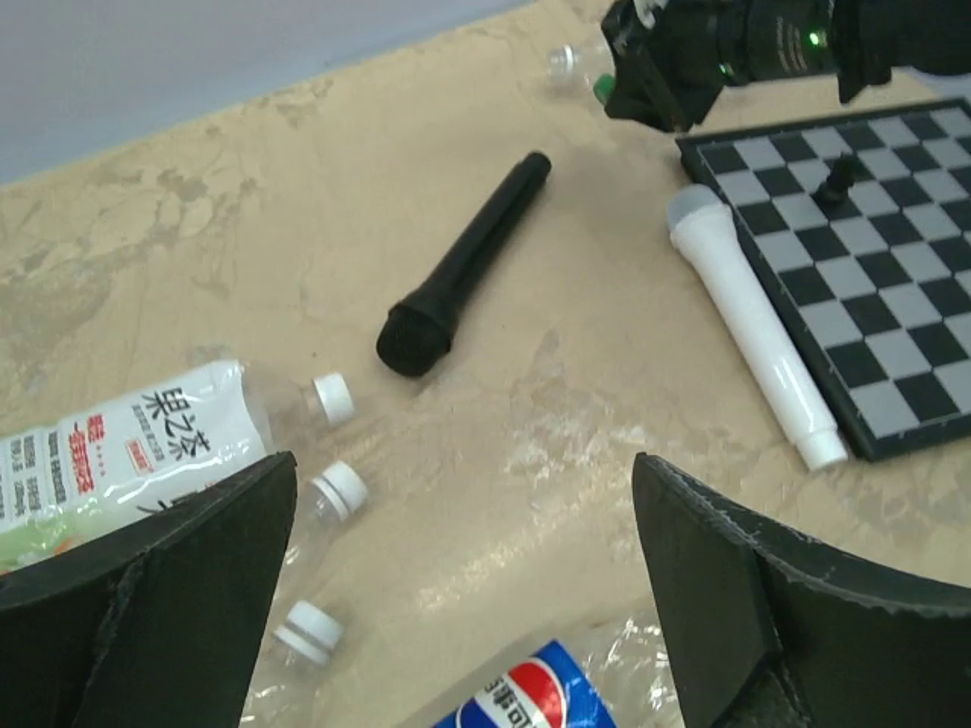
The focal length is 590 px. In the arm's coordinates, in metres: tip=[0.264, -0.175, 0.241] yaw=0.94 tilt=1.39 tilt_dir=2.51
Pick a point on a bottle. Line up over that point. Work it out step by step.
Bottle: at (289, 674)
Going straight down, the gripper lands at: (465, 615)
Gap right in the picture ≈ -0.093 m
Gap up in the picture ≈ -0.032 m
Picture right, in the arm's axes = (cos(yaw), sin(yaw)) = (cos(0.94), sin(0.94)) = (0.590, 0.808)
Picture up, in the arm's axes = (-sin(yaw), cos(yaw)) = (-0.808, 0.590)
Move = gap right × picture right + gap up × picture up = -0.093 × (0.590, 0.808) + (-0.032) × (-0.808, 0.590) = (-0.029, -0.094) m
Target = tip + move = (0.264, -0.175) + (-0.029, -0.094) = (0.235, -0.269) m
Length of the move = √((-0.029)² + (-0.094)²) = 0.098 m
Lined up before the move (within 0.02 m)? 0.098 ≥ 0.02, so no
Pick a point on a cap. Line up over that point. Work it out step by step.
Cap: at (331, 387)
Going straight down, the gripper lands at: (465, 615)
Gap right in the picture ≈ -0.082 m
Gap up in the picture ≈ 0.117 m
Picture right, in the arm's axes = (cos(yaw), sin(yaw)) = (cos(0.94), sin(0.94)) = (0.590, 0.808)
Picture up, in the arm's axes = (-sin(yaw), cos(yaw)) = (-0.808, 0.590)
Move = gap right × picture right + gap up × picture up = -0.082 × (0.590, 0.808) + 0.117 × (-0.808, 0.590) = (-0.143, 0.003) m
Target = tip + move = (0.264, -0.175) + (-0.143, 0.003) = (0.121, -0.172) m
Length of the move = √((-0.143)² + 0.003²) = 0.143 m
Lined up before the move (within 0.02 m)? 0.143 ≥ 0.02, so no
